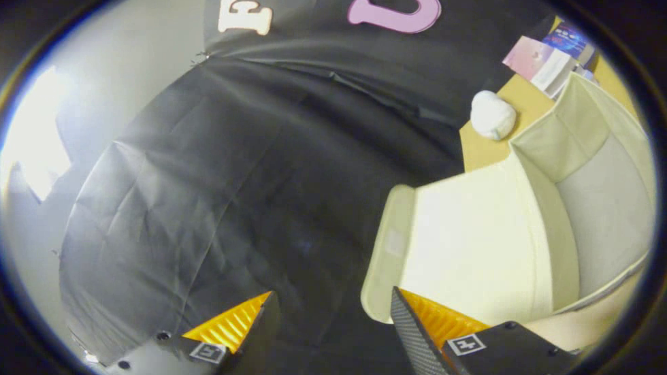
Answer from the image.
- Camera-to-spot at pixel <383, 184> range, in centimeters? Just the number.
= 65
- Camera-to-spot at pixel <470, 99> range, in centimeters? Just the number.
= 73
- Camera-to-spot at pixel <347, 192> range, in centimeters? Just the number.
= 62
